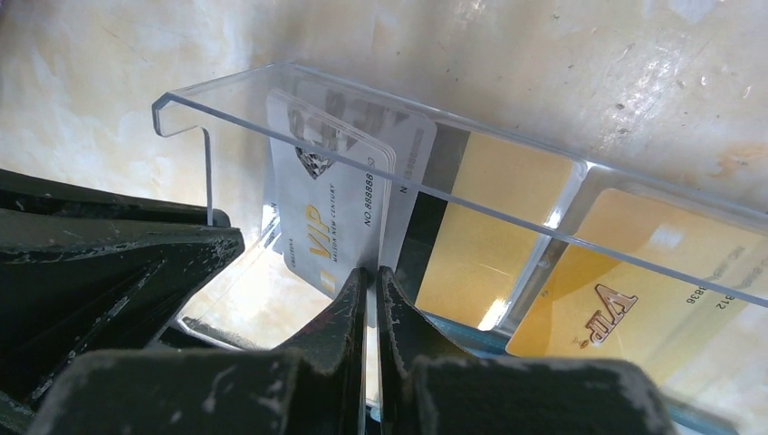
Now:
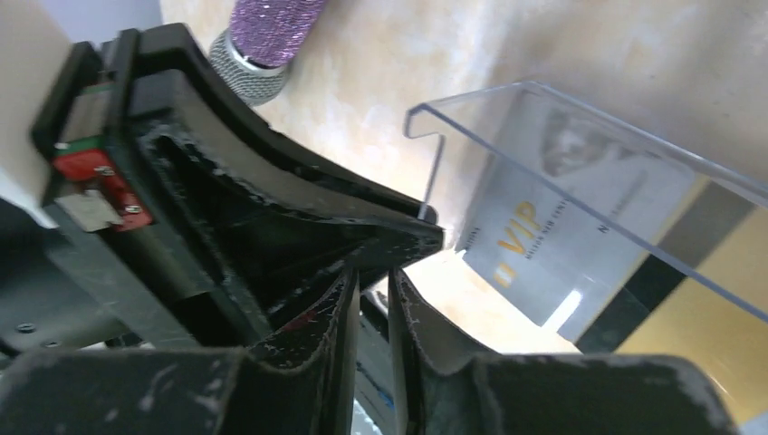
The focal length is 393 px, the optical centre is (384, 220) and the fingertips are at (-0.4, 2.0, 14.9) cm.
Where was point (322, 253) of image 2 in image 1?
[96, 296]
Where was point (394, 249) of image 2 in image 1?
[189, 266]
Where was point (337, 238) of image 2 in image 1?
[110, 273]
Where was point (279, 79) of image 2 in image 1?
out of view
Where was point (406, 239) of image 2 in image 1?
[200, 251]
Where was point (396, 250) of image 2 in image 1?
[192, 266]
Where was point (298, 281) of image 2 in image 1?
[70, 342]
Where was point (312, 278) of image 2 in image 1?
[88, 332]
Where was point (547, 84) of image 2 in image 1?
[301, 64]
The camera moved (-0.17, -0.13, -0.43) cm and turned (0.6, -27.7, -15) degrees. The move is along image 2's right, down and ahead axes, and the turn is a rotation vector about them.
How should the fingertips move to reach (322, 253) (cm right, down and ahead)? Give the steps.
Match in image 1: (96, 296)
Lens distortion: small
Without the rotation = (96, 296) rotated by (-0.6, 27.7, 15) degrees = (315, 245)
Disparity in y = 245 - 253 = -8 px, too small to triangulate
Depth by eye ~ 14.1 cm
Right of the camera = (x - centre x) * depth / focal length = (322 - 384) * 14.1 / 393 = -2.2 cm
Down from the camera = (y - centre y) * depth / focal length = (253 - 220) * 14.1 / 393 = 1.2 cm
Offset = (right, down, depth) - fingertips = (-2.2, 1.2, 14.1) - (-0.4, 2.0, 14.9) = (-1.8, -0.8, -0.8) cm
Between the fingers? maybe
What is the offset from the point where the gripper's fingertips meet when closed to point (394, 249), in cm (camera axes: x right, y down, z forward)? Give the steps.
Match in image 1: (189, 266)
Lens distortion: small
Without the rotation = (189, 266) rotated by (-0.6, 27.7, 15) degrees = (386, 242)
Disparity in x = 386 - 394 = -8 px, too small to triangulate
Depth by eye ~ 15.6 cm
Right of the camera = (x - centre x) * depth / focal length = (394 - 384) * 15.6 / 393 = 0.4 cm
Down from the camera = (y - centre y) * depth / focal length = (249 - 220) * 15.6 / 393 = 1.2 cm
Offset = (right, down, depth) - fingertips = (0.4, 1.2, 15.6) - (-0.4, 2.0, 14.9) = (0.8, -0.8, 0.7) cm
Between the fingers? maybe
